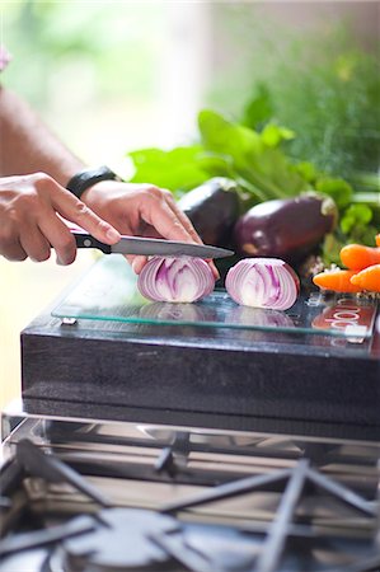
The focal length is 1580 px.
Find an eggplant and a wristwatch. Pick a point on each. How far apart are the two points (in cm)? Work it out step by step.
Eggplant: at (285, 226), depth ≈ 179.9 cm
Wristwatch: at (89, 179), depth ≈ 183.4 cm
Offset in the image plane ≈ 23.2 cm
Depth offset = 183.4 - 179.9 = 3.5 cm
Straight-line distance = √(offset in the image plane² + depth offset²) = √(23.2² + 3.5²) = 23.5 cm
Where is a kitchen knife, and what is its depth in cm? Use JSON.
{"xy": [150, 247], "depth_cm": 162.6}
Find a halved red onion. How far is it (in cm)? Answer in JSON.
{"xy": [176, 280], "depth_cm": 164.2}
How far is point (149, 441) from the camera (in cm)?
149.7
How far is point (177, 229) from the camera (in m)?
1.729
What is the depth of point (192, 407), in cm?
154.7
